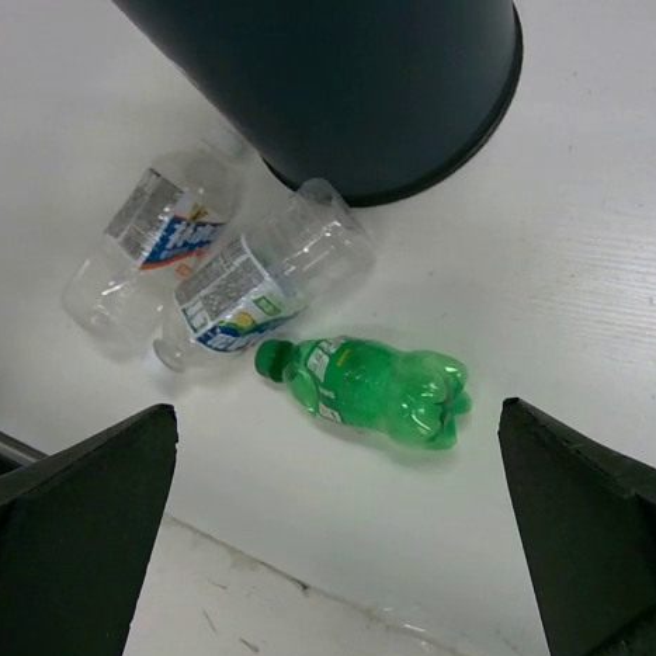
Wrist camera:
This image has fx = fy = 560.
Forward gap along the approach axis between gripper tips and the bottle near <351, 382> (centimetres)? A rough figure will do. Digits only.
12
